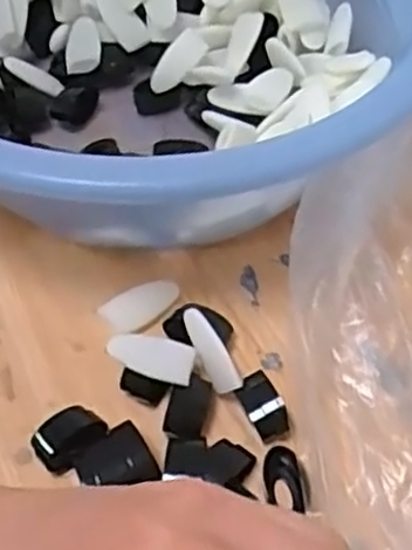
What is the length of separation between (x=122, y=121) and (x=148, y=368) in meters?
0.21

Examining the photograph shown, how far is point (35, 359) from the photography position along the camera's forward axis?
16.33 inches

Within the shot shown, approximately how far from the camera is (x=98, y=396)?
0.39m

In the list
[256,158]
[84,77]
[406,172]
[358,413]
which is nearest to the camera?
[256,158]

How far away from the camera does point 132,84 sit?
0.54 m

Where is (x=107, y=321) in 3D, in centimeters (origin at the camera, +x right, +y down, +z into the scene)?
(-5.3, 2.5, 41.9)

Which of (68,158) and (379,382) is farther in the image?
(379,382)

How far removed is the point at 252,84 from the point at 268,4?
0.249 feet

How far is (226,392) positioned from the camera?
15.28 inches

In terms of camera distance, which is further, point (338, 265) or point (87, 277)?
point (87, 277)

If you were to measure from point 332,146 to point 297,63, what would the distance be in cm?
17.2

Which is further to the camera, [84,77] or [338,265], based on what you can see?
[84,77]

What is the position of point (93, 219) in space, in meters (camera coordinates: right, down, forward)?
(-0.060, -0.029, 0.417)

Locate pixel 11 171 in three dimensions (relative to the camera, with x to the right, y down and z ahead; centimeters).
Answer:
(-8.6, -4.6, 34.6)

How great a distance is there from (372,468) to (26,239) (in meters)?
0.23

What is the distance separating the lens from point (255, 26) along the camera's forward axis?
0.52 m

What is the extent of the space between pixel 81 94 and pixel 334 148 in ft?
0.75

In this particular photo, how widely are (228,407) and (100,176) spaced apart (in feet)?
0.43

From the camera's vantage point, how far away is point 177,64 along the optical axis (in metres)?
0.52

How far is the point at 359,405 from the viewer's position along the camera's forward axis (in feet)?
1.27

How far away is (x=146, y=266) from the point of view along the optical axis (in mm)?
447

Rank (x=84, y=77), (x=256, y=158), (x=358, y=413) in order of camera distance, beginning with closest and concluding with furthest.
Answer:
(x=256, y=158) → (x=358, y=413) → (x=84, y=77)

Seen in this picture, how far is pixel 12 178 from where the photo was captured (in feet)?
1.14
